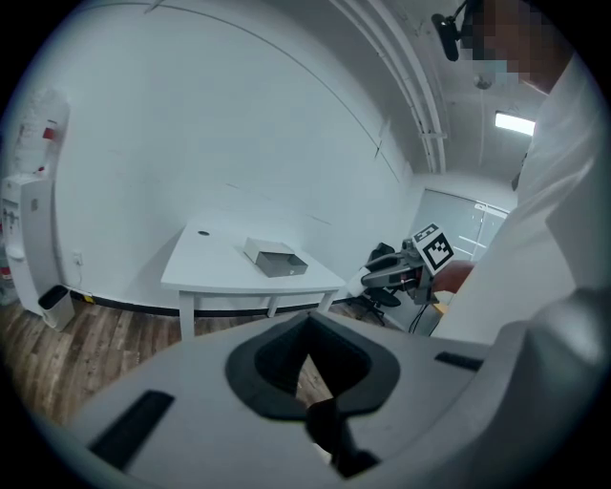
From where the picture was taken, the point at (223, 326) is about thirty-nine inches away.
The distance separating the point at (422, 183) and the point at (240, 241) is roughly one hundred sixteen inches.
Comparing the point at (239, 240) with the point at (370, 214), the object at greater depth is the point at (370, 214).
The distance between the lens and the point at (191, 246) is twenty inches.
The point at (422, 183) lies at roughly eighty inches from the camera.
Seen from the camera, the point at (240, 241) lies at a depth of thirty-three inches.
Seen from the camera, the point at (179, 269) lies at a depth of fourteen inches.
